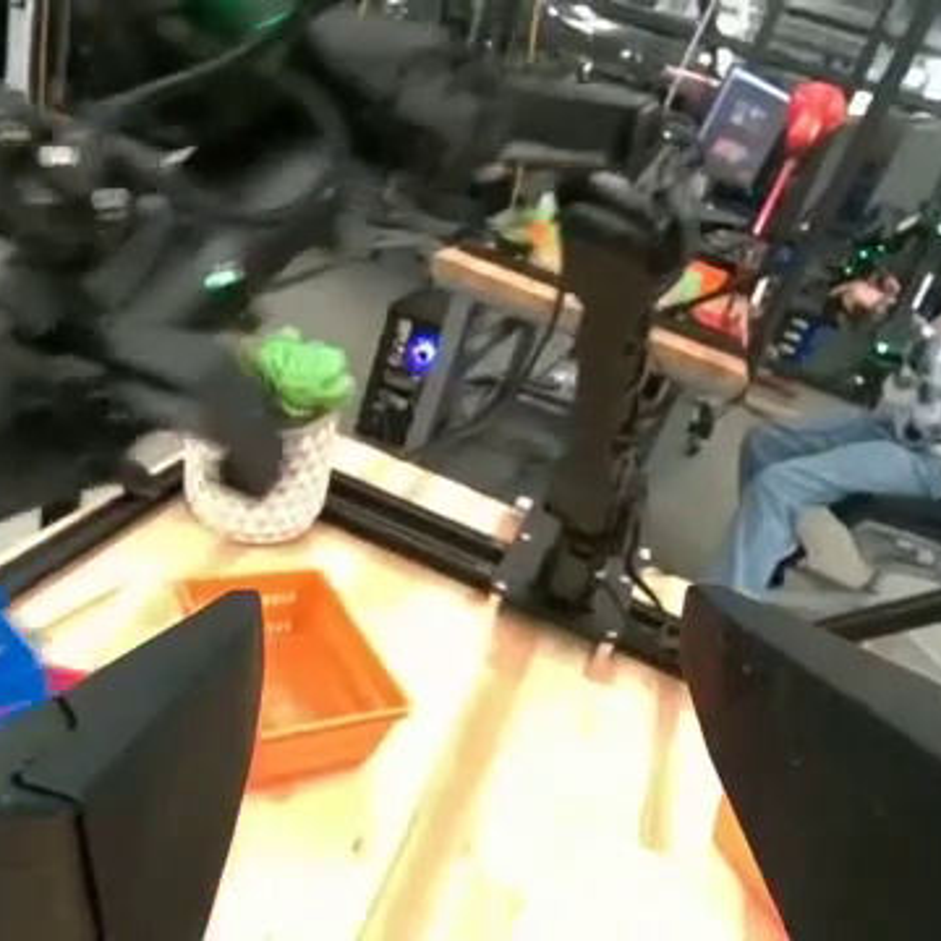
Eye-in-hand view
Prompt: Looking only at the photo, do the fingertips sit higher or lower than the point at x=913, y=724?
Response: Higher.

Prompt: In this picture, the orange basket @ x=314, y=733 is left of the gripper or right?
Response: Left.

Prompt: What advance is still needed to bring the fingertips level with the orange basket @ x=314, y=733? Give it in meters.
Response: 0.334 m.

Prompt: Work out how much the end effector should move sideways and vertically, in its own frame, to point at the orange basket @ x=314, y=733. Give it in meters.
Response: Left: 0.060 m, then down: 0.265 m.

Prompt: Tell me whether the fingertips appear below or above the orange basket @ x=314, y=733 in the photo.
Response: Above.

